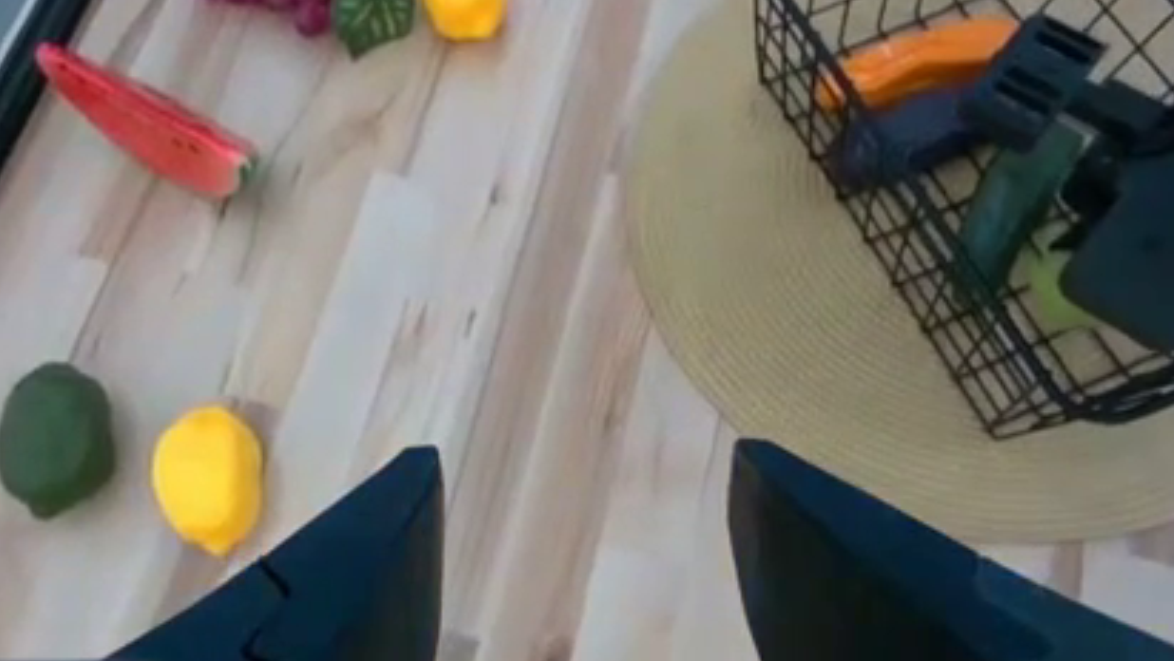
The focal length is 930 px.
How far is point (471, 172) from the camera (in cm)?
53.7
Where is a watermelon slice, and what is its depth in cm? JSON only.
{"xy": [183, 146], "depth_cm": 49.2}
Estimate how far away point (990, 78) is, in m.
0.365
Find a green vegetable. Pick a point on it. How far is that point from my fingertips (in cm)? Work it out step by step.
Where the fingertips would meet: at (584, 487), depth ≈ 11.0 cm
Green vegetable: at (55, 445), depth ≈ 44.9 cm
Ahead = object depth - fingertip depth = 44.9 - 11.0 = 33.9 cm
Right of the fingertips ≈ -22.7 cm
Down from the fingertips ≈ 3.9 cm
Distance = √(ahead² + right² + down²) = √(33.9² + (-22.7)² + 3.9²) = 41.0 cm
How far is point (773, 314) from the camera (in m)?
0.487
